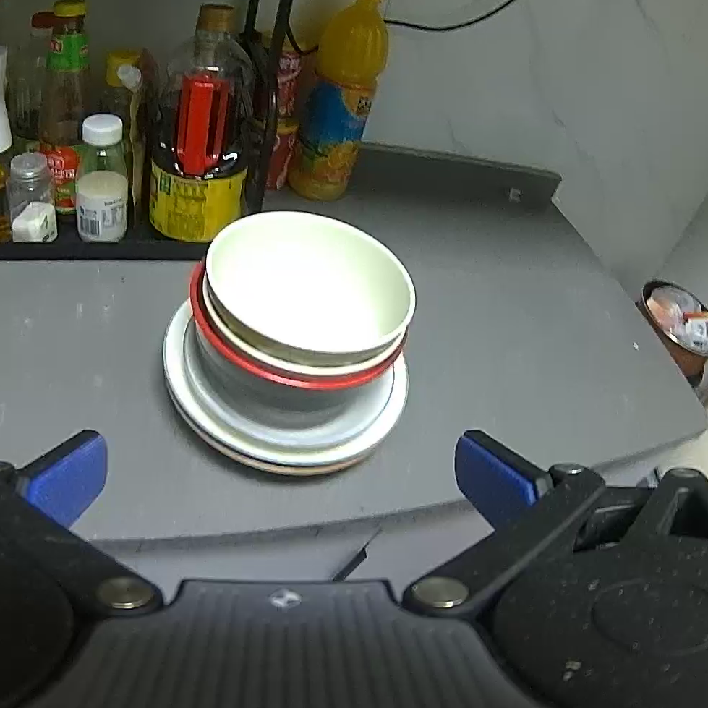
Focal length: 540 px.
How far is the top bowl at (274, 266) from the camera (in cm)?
36.5
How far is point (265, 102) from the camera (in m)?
0.491
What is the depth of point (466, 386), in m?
0.479
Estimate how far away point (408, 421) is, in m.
0.436
